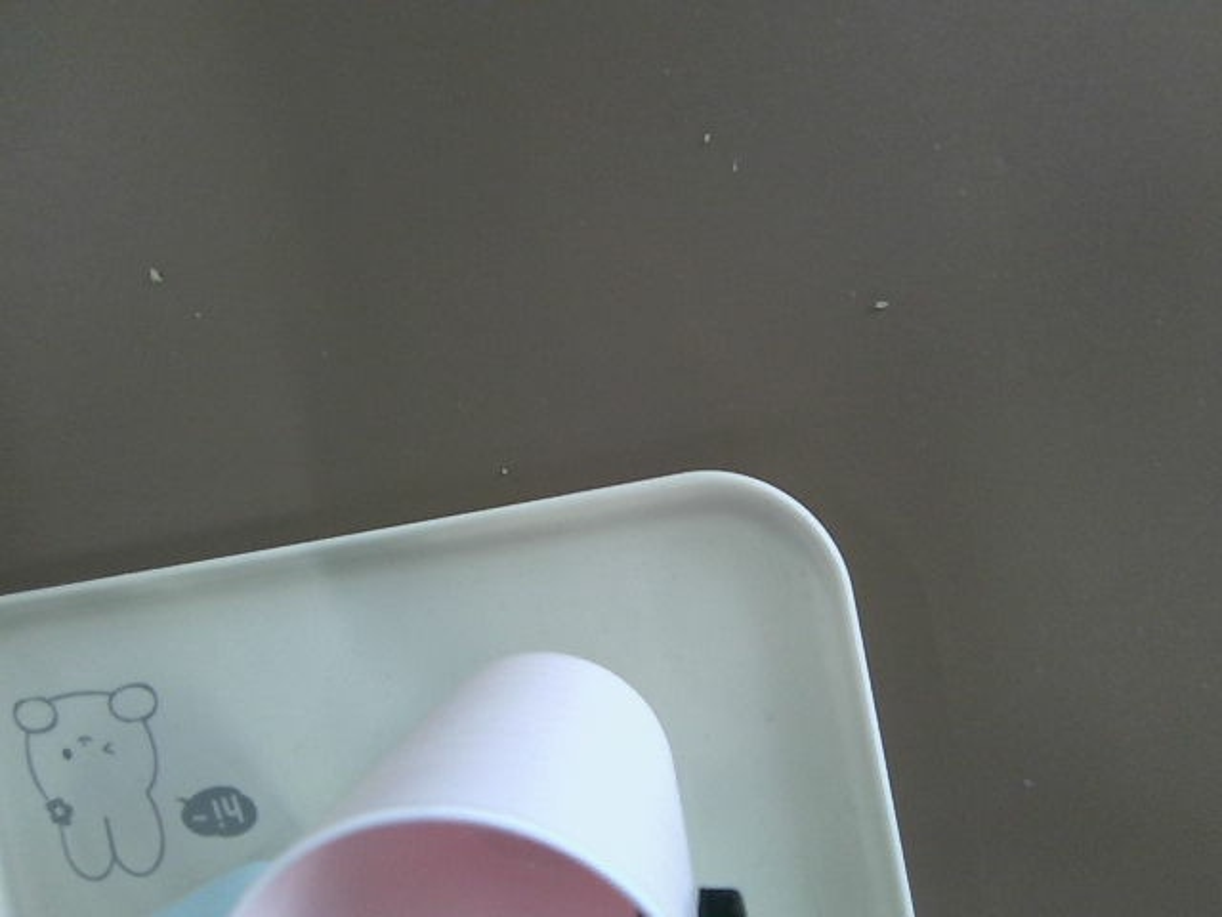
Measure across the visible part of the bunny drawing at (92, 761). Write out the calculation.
True span ≈ 6.2 cm
Edge pixels: (83, 692), (108, 875)
Apparent span = √((108 - 83)² + (875 - 692)²) = 185 px
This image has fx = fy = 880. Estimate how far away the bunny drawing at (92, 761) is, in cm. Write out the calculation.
Distance = focal length · true span / apparent span = 880 · 6.2 / 185 = 29.5 cm
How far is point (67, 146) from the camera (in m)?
0.277
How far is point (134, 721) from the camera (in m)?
0.283
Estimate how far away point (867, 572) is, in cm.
22.3
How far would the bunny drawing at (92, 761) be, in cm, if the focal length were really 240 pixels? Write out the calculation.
Distance = focal length · true span / apparent span = 240 · 6.2 / 185 = 8.0 cm
